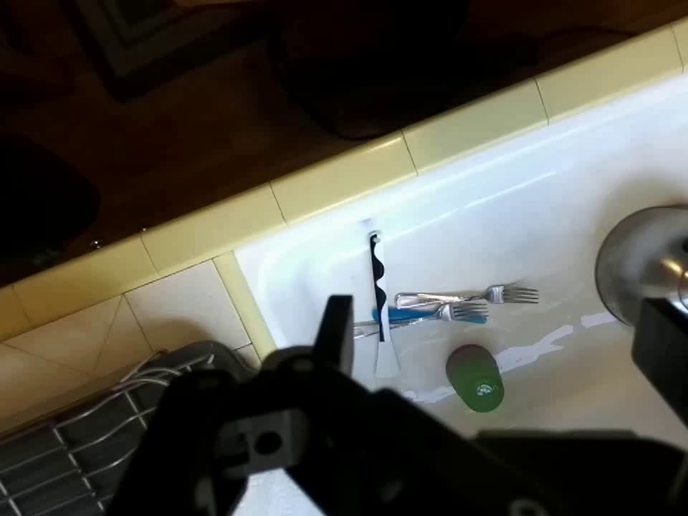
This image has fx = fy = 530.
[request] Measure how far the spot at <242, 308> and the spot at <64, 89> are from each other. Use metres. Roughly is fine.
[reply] Around 0.87 m.
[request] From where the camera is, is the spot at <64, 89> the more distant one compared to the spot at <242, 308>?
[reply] Yes.
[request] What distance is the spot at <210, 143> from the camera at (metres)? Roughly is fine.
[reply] Around 0.99 m.
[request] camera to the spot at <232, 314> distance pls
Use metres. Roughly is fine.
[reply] Around 0.30 m.
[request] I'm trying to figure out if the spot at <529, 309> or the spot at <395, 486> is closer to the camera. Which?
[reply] The spot at <395, 486>.
